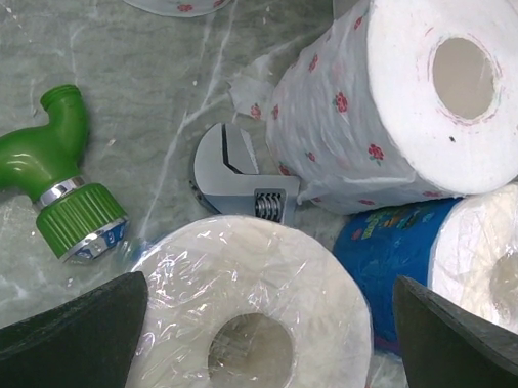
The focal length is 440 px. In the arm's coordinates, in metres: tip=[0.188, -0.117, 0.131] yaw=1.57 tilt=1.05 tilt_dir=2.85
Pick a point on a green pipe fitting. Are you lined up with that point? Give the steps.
Green pipe fitting: pixel (29, 160)
Going straight down, the gripper lands at: (245, 282)
Gap right in the image: about -0.081 m
Gap up in the image: about 0.056 m
Image right, in the arm's axes = (cos(yaw), sin(yaw)) = (cos(1.57), sin(1.57)) = (0.001, 1.000)
Image up, in the arm's axes = (-sin(yaw), cos(yaw)) = (-1.000, 0.001)
Move = gap right * image right + gap up * image up = -0.081 * (0.001, 1.000) + 0.056 * (-1.000, 0.001) = (-0.056, -0.081) m
New position = tip + move = (0.188, -0.117) + (-0.056, -0.081) = (0.132, -0.198) m
Distance to move = sqrt((-0.056)^2 + (-0.081)^2) = 0.098 m
Lined up (within 0.02 m)? 0.098 >= 0.02, so no
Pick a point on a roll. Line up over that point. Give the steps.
Roll: pixel (405, 119)
Going straight down, the gripper lands at: (245, 282)
Gap right in the image: about 0.066 m
Gap up in the image: about 0.070 m
Image right, in the arm's axes = (cos(yaw), sin(yaw)) = (cos(1.57), sin(1.57)) = (0.001, 1.000)
Image up, in the arm's axes = (-sin(yaw), cos(yaw)) = (-1.000, 0.001)
Move = gap right * image right + gap up * image up = 0.066 * (0.001, 1.000) + 0.070 * (-1.000, 0.001) = (-0.070, 0.066) m
New position = tip + move = (0.188, -0.117) + (-0.070, 0.066) = (0.118, -0.051) m
Distance to move = sqrt((-0.070)^2 + 0.066^2) = 0.096 m
Lined up before moving (within 0.02 m)? 0.096 >= 0.02, so no
